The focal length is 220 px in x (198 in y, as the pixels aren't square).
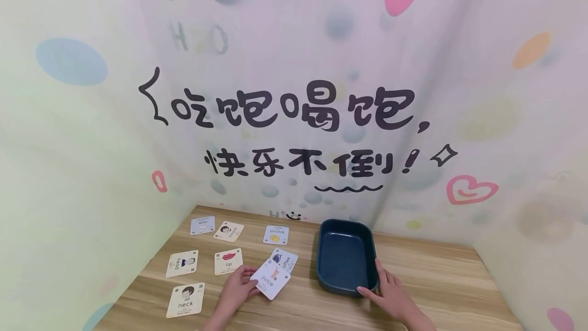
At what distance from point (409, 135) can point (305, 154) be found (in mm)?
270

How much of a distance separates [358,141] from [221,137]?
0.37 m

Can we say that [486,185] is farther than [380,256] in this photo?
No

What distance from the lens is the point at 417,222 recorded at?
0.73 m

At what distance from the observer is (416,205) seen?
68.9cm

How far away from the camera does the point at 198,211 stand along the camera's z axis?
0.84m

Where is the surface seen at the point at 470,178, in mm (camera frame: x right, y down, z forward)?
(488, 40, 611)

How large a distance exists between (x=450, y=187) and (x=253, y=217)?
2.144 ft

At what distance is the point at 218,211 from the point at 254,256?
0.859 feet

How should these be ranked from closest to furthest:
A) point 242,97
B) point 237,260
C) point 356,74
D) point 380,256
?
point 356,74
point 242,97
point 237,260
point 380,256

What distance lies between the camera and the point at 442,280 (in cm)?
64.7

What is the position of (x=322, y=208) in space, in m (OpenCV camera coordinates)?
(0.097, 0.164, 0.755)

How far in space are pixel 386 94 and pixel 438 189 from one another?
0.38m

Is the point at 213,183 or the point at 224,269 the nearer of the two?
the point at 224,269

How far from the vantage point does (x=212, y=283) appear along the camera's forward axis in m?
0.60

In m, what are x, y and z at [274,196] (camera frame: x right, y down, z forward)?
(-0.072, 0.117, 0.754)

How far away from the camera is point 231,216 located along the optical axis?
0.82 metres

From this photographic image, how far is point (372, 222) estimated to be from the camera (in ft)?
2.50

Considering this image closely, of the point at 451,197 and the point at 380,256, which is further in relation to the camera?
the point at 380,256

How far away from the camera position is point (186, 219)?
31.61 inches

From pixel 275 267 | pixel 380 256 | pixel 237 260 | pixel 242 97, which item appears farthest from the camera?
pixel 380 256

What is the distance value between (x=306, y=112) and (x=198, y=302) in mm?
596

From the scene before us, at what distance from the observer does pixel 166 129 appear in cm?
57.5
